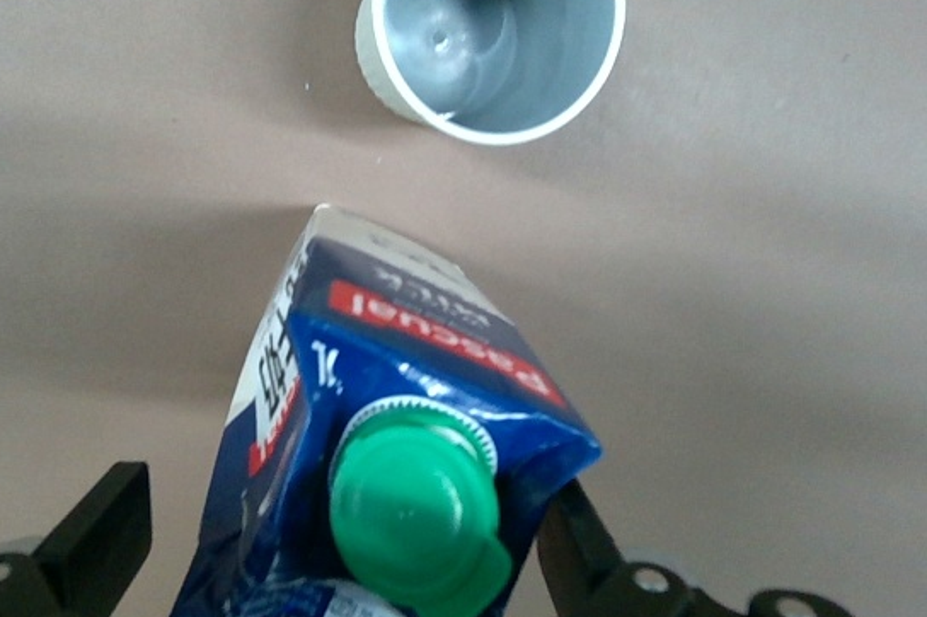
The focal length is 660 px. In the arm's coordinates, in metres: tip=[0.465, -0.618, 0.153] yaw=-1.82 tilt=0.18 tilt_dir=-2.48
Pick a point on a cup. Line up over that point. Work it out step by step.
Cup: pixel (489, 26)
Where the gripper would land: (345, 504)
Gap right in the picture ≈ 0.080 m
Gap up in the picture ≈ 0.135 m
Picture right, in the arm's axes = (cos(yaw), sin(yaw)) = (cos(-1.82), sin(-1.82)) = (-0.247, -0.969)
Picture up, in the arm's axes = (-sin(yaw), cos(yaw)) = (0.969, -0.247)
Move = gap right × picture right + gap up × picture up = 0.080 × (-0.247, -0.969) + 0.135 × (0.969, -0.247) = (0.111, -0.111) m
Goal = tip + move = (0.465, -0.618) + (0.111, -0.111) = (0.576, -0.729) m
Length of the move = √(0.111² + (-0.111)²) = 0.157 m
Lined up before the move (within 0.02 m)? 0.157 ≥ 0.02, so no
